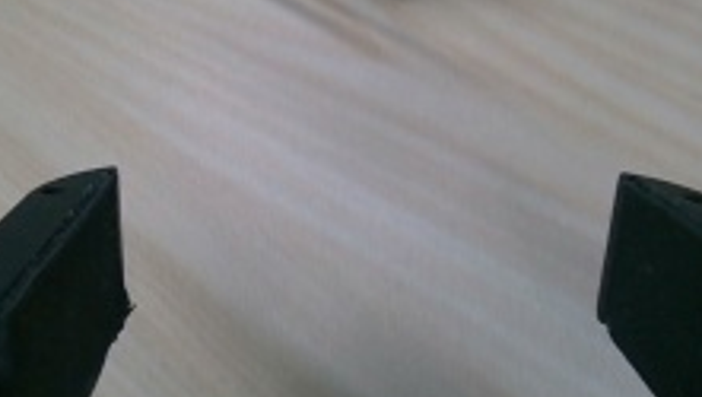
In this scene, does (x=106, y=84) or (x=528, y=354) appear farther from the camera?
(x=106, y=84)

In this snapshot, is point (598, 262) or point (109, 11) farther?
point (109, 11)

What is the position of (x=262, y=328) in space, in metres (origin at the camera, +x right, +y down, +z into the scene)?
(-0.019, 0.027, 0.145)

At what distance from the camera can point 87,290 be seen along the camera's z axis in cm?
8.3

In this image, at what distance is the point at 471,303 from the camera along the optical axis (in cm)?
14.7

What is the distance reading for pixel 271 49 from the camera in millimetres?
180

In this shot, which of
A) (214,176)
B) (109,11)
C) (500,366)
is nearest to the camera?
(500,366)

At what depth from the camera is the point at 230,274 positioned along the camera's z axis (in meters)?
0.151

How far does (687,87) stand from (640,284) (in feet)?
0.314

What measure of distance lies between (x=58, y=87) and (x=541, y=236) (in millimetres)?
126

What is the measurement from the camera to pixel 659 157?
0.531 feet

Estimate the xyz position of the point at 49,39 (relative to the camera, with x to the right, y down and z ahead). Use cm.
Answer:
(-8.4, -4.4, 18.4)

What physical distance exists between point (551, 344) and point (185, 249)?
0.260ft

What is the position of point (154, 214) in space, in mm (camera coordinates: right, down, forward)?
(-46, 4, 158)

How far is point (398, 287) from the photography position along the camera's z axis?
14.9 cm

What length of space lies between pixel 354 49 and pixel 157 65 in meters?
0.052

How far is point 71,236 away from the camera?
0.077 metres

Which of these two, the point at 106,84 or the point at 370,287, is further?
the point at 106,84

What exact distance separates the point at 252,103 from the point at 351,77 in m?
0.026

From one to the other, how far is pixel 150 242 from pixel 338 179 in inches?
1.78

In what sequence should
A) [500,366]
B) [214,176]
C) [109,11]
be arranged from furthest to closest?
[109,11] → [214,176] → [500,366]

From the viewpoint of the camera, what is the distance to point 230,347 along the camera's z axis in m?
0.143

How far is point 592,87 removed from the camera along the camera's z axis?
0.171 m
